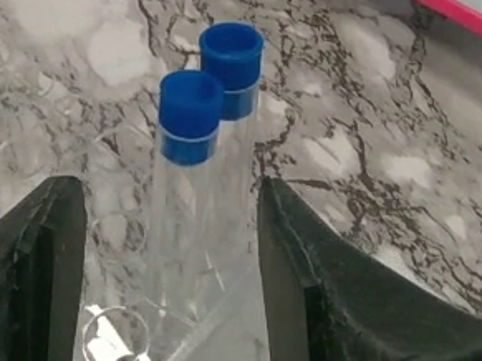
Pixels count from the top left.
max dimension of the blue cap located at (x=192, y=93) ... 19 millimeters.
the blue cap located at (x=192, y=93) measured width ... 12 millimeters.
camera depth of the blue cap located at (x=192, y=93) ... 138 millimeters.
